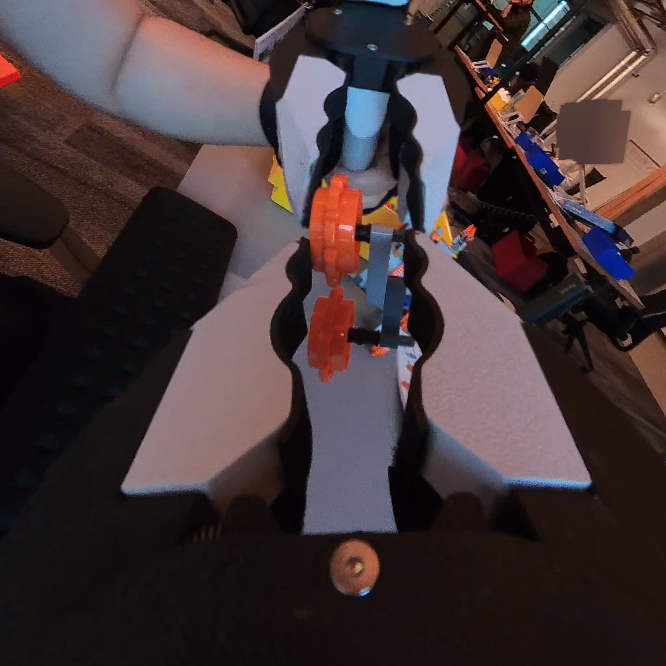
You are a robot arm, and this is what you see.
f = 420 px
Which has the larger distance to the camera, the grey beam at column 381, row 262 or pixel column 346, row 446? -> pixel column 346, row 446
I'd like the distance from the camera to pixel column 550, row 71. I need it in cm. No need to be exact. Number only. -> 287
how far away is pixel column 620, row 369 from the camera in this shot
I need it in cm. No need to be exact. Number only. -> 406
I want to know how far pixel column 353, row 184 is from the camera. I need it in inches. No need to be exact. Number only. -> 10
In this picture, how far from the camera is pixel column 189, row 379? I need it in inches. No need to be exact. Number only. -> 3
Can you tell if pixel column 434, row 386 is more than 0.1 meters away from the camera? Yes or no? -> No
